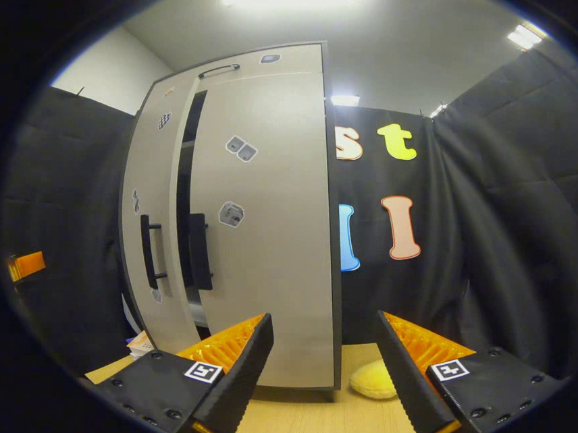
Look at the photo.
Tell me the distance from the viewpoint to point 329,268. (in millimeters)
approximately 354 millimeters
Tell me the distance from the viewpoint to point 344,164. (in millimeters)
approximately 970 millimeters
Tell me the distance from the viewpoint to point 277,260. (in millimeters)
approximately 355 millimeters
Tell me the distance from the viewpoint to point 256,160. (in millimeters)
approximately 363 millimeters
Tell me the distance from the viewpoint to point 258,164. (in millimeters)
approximately 362 millimeters
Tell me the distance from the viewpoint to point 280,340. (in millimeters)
approximately 356 millimeters
